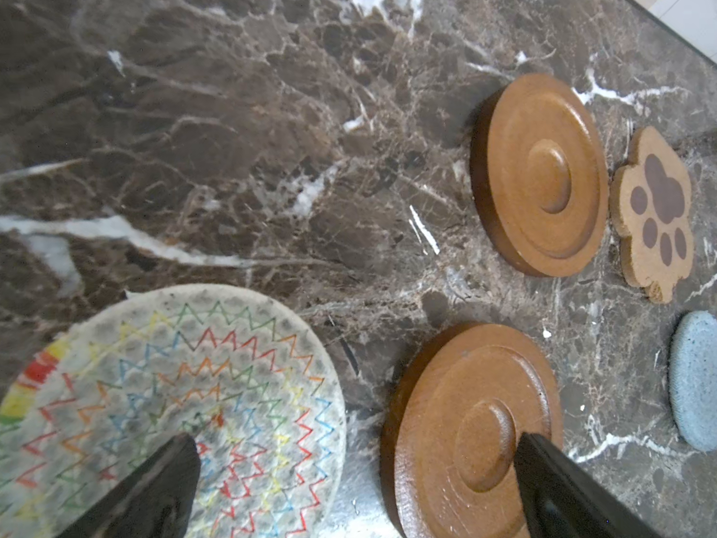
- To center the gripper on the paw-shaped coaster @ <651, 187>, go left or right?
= right
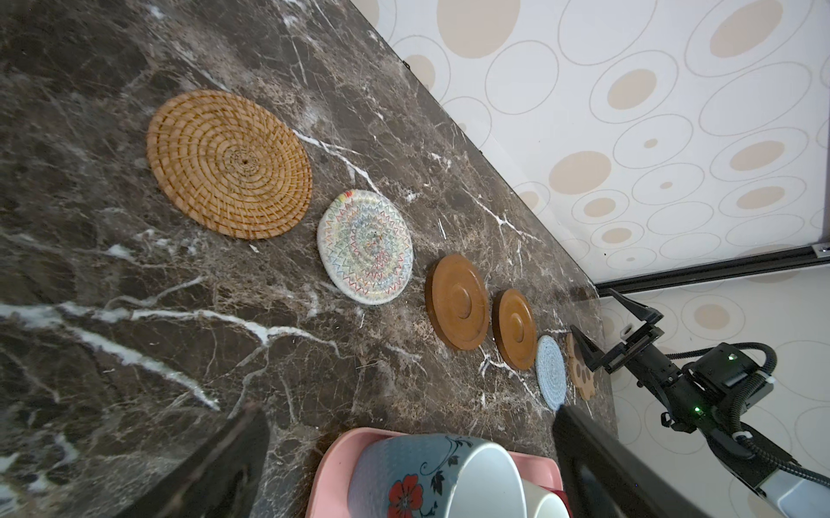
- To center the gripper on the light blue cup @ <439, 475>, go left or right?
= right
